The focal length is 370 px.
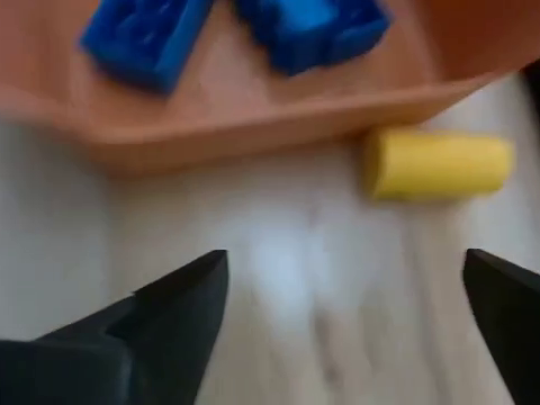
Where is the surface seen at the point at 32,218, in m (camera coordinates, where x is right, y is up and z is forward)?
(-0.094, -0.007, 0.156)

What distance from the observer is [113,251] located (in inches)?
6.14

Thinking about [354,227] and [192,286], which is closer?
[192,286]

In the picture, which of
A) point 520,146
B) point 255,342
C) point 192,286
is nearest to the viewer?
point 192,286

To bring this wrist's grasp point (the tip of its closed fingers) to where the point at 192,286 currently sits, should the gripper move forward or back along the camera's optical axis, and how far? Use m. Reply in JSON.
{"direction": "back", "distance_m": 0.024}

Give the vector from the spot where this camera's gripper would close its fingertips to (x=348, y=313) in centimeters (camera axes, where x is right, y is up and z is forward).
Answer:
(1.2, -3.0, 5.2)

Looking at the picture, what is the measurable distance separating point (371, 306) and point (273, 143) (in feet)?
0.281

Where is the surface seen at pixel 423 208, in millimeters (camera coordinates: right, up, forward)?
(79, -3, 180)

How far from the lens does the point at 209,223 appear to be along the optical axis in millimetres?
164

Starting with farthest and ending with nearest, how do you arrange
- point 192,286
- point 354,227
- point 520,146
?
point 520,146, point 354,227, point 192,286

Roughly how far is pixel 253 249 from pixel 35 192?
91mm

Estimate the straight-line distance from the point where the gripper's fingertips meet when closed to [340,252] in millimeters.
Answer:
61

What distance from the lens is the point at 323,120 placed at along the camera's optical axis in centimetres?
14.4

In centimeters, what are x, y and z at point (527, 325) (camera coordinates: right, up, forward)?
(5.5, -2.7, 7.3)

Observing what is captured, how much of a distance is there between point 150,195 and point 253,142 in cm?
5.1

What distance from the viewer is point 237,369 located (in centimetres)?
14.8

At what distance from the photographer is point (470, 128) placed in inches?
7.81

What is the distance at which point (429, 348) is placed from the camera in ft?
0.521

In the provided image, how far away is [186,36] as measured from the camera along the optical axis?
166 mm

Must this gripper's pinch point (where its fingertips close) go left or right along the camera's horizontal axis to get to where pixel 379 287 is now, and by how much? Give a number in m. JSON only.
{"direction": "right", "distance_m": 0.028}

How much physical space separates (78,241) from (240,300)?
69mm

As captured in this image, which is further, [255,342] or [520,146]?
[520,146]

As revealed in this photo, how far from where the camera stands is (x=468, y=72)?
16.8 centimetres

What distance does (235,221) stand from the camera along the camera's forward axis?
0.166 metres

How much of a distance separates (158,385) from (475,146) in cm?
15.8

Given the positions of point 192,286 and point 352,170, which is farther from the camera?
point 352,170

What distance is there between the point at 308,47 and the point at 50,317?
0.514ft
